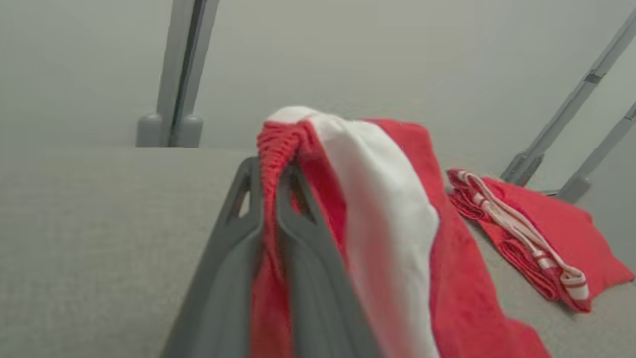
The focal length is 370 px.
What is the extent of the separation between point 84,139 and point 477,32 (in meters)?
0.771

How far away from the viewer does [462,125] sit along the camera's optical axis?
95.5 cm

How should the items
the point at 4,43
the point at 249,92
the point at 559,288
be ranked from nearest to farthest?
1. the point at 559,288
2. the point at 4,43
3. the point at 249,92

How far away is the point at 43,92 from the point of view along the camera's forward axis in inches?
18.81

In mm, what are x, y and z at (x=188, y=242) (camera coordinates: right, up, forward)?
(-91, -45, 258)

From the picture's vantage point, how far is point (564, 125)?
43.84 inches

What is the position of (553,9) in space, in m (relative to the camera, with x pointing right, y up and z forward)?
(0.514, 0.370, 0.820)

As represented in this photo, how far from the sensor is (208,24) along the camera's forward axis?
529 mm

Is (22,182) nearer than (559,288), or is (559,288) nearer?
(22,182)

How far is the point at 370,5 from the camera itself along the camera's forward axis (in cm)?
62.5

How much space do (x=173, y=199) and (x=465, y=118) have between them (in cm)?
82.6

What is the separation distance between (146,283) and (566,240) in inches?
16.47

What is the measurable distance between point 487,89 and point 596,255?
0.567m

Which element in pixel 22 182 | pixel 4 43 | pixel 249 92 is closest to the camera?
pixel 22 182

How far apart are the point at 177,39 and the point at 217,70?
8.3cm

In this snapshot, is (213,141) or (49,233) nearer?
(49,233)

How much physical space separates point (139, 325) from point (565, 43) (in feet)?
3.528

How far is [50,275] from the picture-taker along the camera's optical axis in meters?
0.202

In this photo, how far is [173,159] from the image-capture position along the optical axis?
33.4cm

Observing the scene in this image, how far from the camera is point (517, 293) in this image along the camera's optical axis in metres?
0.350

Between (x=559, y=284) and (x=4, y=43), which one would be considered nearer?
(x=559, y=284)

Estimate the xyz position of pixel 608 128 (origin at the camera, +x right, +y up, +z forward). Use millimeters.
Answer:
(792, 140, 1069)

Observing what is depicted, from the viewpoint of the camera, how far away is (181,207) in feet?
0.930
